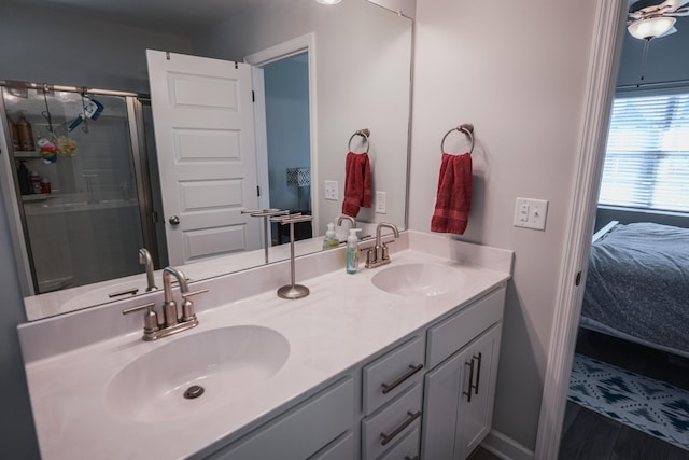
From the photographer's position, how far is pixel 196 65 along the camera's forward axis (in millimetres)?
1176

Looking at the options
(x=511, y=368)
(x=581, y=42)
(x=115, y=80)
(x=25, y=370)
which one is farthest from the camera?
(x=511, y=368)

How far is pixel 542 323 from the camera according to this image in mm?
1519

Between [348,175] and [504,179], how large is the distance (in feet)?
2.28

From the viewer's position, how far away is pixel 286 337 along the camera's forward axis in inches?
39.9

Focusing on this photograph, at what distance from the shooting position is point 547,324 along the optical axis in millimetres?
1504

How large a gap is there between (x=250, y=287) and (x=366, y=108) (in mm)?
1026

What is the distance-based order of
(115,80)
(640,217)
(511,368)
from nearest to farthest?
(115,80) < (511,368) < (640,217)

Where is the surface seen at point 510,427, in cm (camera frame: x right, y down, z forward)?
(75, 89, 166)

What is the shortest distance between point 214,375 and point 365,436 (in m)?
0.45

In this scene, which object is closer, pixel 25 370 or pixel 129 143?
pixel 25 370

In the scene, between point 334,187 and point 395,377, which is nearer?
point 395,377

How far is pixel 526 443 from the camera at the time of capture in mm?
1617

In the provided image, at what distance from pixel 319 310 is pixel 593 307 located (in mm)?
2158

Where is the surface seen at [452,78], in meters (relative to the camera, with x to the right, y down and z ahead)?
(0.48, -0.67, 1.63)

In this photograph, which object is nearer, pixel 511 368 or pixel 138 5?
pixel 138 5

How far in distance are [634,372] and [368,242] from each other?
1.93 meters

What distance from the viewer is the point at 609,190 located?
4305 millimetres

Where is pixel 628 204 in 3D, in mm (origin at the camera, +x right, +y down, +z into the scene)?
(3269, -298, 4227)

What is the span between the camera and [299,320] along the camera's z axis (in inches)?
44.1

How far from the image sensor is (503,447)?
1674 mm

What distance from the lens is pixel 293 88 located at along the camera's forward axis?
155 cm

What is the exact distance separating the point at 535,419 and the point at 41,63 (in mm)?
2102
